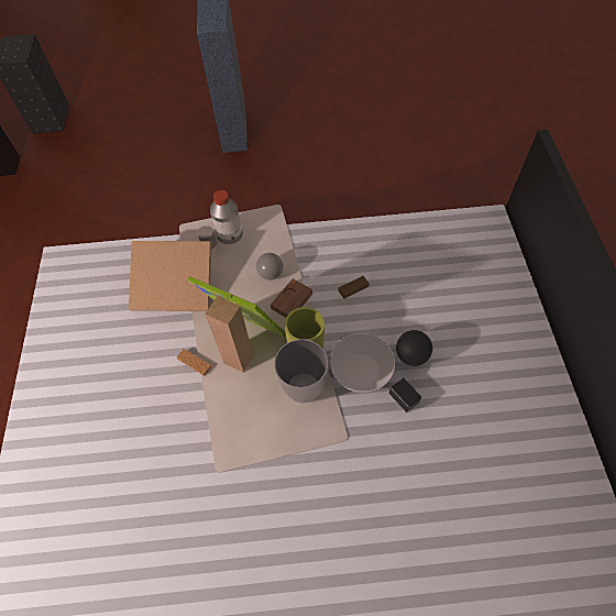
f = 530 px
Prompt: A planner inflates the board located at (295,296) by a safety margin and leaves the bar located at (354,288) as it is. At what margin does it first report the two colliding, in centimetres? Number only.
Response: 5.3

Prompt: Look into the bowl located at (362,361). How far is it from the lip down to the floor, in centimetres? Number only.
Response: 3.6

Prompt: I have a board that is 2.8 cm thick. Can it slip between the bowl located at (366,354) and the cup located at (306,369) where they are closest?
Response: no

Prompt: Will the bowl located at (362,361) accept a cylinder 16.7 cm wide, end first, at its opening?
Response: no

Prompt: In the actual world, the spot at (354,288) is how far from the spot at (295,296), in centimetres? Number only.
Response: 12.2

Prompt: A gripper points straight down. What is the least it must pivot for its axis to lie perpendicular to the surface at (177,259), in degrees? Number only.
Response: 26

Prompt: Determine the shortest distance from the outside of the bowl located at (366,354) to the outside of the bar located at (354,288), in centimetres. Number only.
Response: 10.9

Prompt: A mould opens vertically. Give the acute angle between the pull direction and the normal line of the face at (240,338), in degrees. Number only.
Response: 90

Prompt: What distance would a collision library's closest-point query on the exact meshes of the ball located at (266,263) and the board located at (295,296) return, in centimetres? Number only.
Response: 2.4

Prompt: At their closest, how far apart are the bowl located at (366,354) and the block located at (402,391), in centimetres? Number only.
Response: 1.2

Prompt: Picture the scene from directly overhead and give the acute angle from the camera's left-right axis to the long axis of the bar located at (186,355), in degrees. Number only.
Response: 33

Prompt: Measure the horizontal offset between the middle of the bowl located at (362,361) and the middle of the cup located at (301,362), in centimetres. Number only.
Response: 11.3

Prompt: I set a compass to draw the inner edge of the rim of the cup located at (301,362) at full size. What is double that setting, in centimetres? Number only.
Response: 8.6

